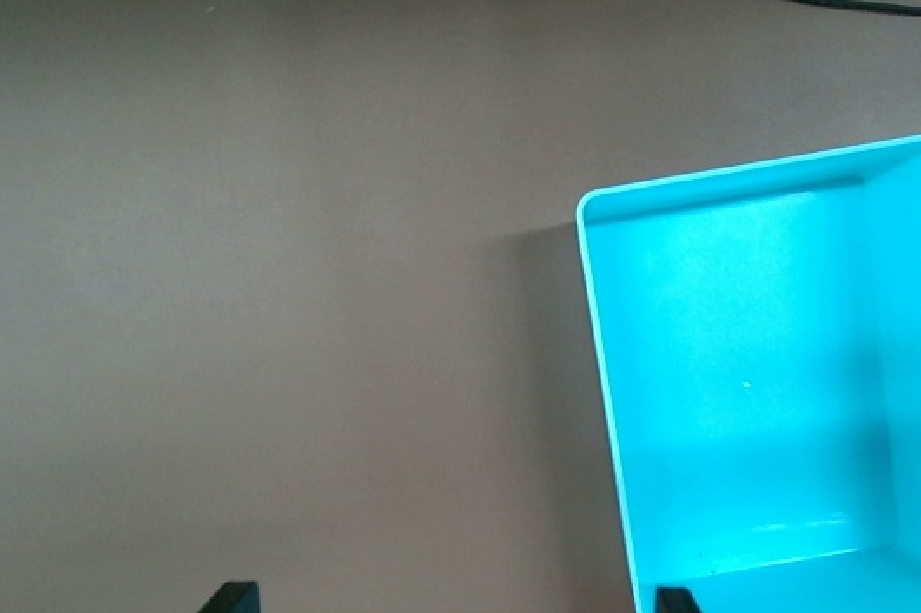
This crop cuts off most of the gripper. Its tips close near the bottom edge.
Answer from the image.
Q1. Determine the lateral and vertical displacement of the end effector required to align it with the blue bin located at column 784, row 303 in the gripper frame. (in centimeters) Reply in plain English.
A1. The alignment correction needed for the blue bin located at column 784, row 303 in the tool frame is 22.9 cm right and 6.0 cm up.

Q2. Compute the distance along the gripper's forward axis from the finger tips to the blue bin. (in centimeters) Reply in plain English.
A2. Depth-wise, along the approach, the blue bin lies in front of the fingers by 36.5 cm.

